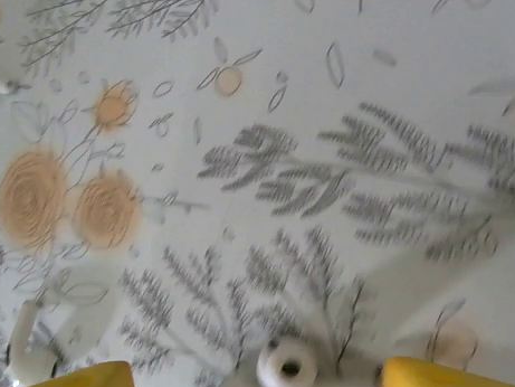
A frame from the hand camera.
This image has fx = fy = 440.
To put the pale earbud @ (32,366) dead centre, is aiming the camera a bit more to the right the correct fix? No
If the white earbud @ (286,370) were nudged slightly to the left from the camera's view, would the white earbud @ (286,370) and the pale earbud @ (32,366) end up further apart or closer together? Closer together
